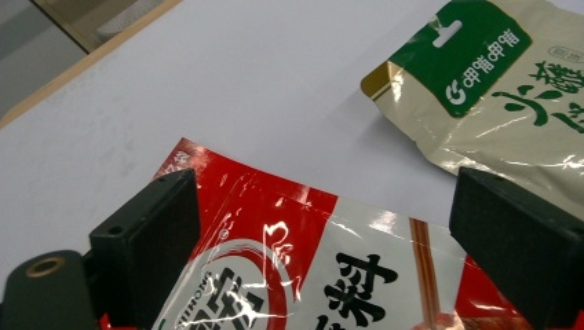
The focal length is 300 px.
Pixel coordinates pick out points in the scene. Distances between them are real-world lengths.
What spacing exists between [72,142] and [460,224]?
0.29 meters

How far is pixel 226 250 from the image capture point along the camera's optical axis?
150 mm

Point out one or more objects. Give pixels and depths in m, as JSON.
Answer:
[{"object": "red seasoning packet", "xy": [289, 241], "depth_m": 0.143}, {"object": "green header", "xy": [474, 55], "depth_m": 0.160}]

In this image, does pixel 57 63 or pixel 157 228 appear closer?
pixel 157 228

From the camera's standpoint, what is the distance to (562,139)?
0.407ft

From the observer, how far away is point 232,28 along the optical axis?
10.70 inches

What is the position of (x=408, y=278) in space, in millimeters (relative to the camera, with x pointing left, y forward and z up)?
(-44, 114, -43)

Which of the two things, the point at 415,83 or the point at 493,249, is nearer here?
the point at 493,249

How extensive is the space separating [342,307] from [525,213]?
0.08 metres

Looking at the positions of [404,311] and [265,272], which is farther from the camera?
[265,272]

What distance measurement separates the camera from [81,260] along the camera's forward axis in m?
0.06

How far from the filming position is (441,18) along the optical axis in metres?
0.17

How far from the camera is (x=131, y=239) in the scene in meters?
0.06

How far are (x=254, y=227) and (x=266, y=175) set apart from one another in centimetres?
3.0

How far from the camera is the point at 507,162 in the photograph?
5.02 inches

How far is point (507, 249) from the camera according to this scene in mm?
73

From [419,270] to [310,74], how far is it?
5.65 inches

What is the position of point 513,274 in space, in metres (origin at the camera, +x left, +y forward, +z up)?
(-0.053, 0.071, -0.026)
